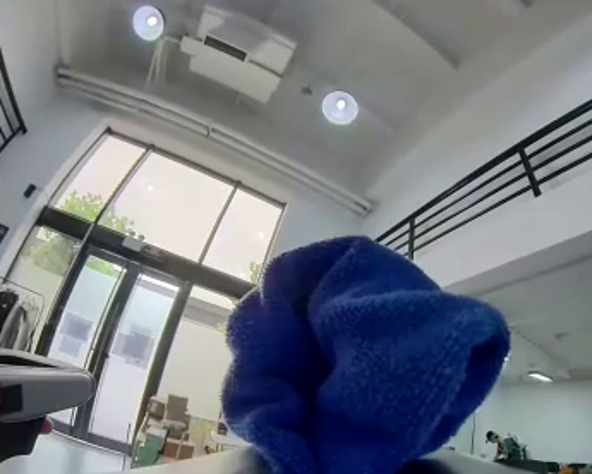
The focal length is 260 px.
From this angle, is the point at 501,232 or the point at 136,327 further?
the point at 136,327

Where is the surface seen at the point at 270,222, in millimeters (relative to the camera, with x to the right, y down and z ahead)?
(-480, -276, 4993)

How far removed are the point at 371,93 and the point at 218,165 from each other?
3052 mm

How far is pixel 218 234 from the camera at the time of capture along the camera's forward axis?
14.777 ft

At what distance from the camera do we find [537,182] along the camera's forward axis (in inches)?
68.44

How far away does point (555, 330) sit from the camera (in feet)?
8.138

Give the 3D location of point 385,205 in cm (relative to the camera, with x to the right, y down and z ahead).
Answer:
(155.2, -60.7, 448.7)

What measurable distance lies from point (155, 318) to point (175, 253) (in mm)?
1052

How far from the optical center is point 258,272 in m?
4.402

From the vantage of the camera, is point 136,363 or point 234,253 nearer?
point 136,363

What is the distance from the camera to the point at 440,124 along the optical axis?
12.051ft

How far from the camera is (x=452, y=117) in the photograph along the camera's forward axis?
3.492 meters

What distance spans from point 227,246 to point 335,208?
2.271m

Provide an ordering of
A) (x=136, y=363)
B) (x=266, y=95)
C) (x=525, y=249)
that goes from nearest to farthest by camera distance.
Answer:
1. (x=525, y=249)
2. (x=136, y=363)
3. (x=266, y=95)

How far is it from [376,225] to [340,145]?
2.147 meters

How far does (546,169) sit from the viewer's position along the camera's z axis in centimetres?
176.3

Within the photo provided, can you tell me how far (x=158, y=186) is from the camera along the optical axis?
4.557m

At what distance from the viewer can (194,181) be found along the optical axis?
487.5 centimetres

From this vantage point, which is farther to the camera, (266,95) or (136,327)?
(266,95)

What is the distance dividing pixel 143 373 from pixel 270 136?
462.2cm

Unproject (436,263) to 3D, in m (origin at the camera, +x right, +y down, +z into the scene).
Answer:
(1.402, 0.217, 2.347)

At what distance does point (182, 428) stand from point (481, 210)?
155.25 inches

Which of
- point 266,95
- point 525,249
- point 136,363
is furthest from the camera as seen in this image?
point 266,95
